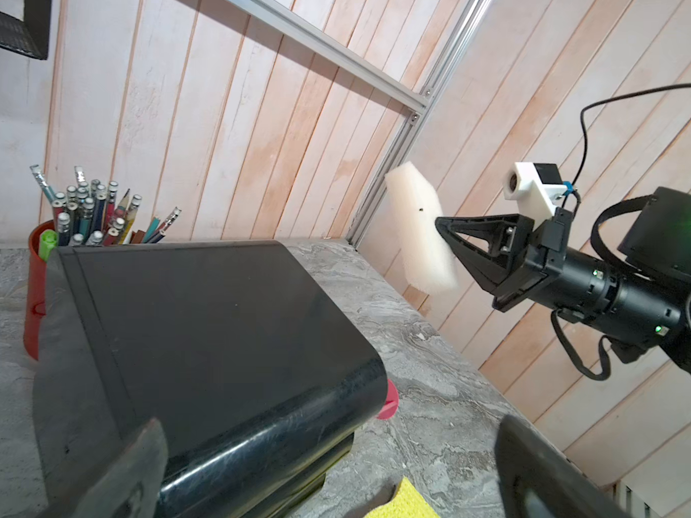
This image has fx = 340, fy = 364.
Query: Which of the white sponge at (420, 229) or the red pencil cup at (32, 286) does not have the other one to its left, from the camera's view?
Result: the red pencil cup
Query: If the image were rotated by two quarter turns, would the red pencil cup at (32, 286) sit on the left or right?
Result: right
